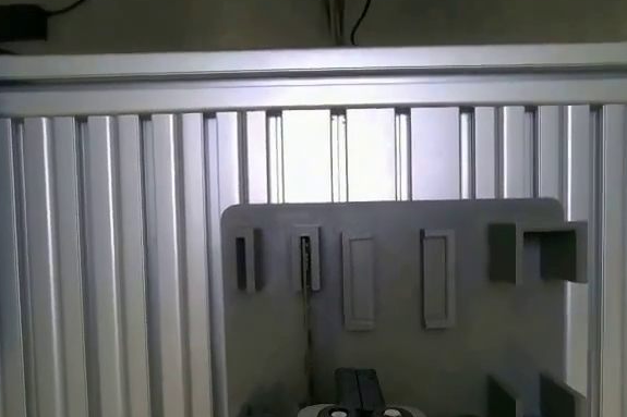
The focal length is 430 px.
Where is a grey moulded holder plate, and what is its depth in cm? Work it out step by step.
Position in the image: (436, 294)
Opposite edges: (226, 324), (564, 324)
Size in pixels = 564 - 226 = 338 px
Actual size ≈ 20.7 cm
Depth = focal length · actual size / size in pixels = 430 · 20.7 / 338 = 26.3 cm
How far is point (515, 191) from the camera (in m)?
0.27
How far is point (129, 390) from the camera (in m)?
0.27
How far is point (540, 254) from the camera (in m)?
0.26
